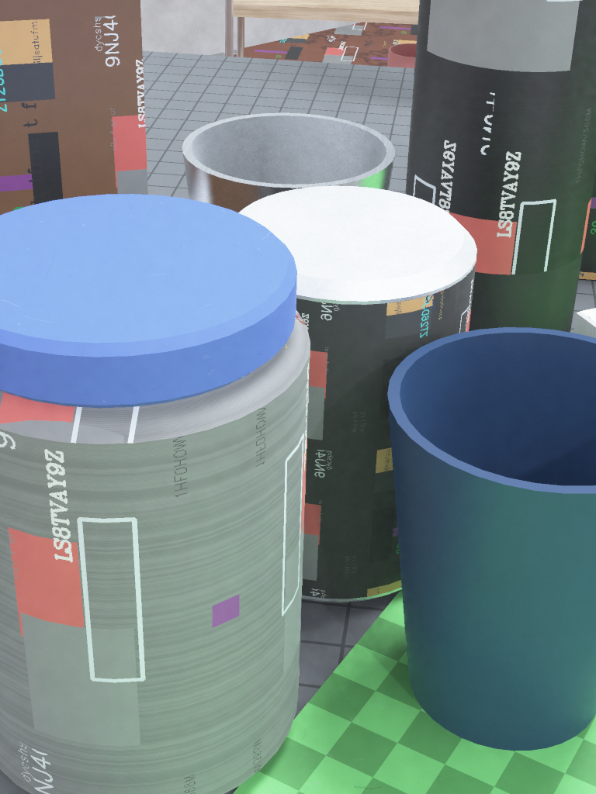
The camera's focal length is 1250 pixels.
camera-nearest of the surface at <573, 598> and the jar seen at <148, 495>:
jar seen at <148, 495>
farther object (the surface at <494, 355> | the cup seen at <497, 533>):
surface at <494, 355>
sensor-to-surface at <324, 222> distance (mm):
360
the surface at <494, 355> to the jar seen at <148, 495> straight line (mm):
125
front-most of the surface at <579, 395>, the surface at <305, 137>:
surface at <579, 395>
